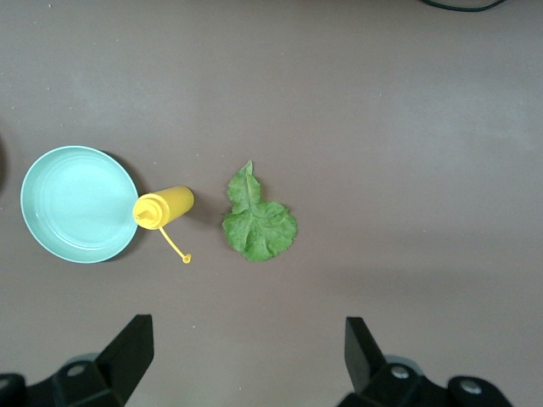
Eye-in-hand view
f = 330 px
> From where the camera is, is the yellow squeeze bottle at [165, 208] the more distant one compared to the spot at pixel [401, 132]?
No
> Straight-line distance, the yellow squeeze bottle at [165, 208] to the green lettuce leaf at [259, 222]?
17.7 cm
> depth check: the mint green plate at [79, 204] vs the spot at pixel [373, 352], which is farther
The mint green plate at [79, 204]
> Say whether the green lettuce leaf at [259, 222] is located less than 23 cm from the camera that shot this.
No
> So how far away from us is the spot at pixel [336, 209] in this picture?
56.3 cm
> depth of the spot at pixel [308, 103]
53.5 cm
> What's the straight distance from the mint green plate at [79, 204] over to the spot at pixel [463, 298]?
69.7 cm
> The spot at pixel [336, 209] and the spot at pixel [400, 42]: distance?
28.6 cm
